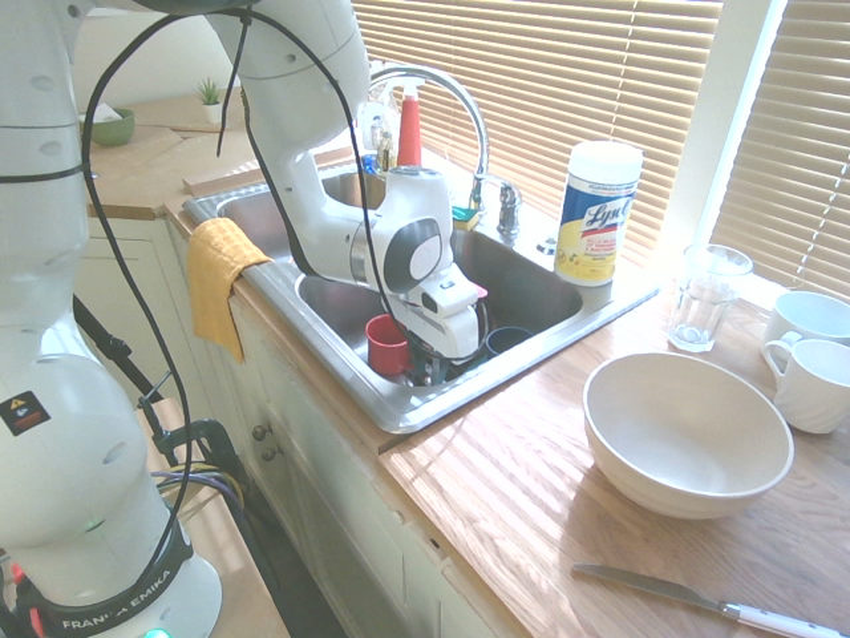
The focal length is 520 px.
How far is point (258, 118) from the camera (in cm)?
46.1
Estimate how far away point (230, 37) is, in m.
0.39
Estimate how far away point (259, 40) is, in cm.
37.9
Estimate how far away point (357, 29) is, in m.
0.42
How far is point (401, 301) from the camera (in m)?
0.79
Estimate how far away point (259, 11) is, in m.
0.36
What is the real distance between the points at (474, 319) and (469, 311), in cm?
1.3
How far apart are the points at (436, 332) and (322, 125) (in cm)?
36.4
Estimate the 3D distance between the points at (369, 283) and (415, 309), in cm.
16.4
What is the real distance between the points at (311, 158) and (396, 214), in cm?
11.2
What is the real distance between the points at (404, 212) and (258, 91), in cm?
22.3
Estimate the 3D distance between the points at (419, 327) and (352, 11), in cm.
45.0
